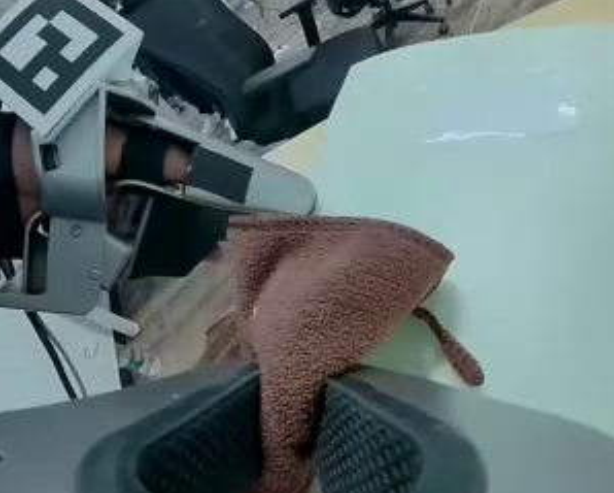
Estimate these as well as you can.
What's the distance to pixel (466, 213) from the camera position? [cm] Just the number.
14.6
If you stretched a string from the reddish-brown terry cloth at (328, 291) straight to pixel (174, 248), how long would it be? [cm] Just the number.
13.2
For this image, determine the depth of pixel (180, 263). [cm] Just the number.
20.0
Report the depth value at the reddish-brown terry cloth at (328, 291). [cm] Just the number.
9.8
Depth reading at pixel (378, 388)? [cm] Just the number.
8.5
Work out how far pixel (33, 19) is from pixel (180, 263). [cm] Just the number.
16.2
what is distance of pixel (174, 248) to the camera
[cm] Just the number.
19.2
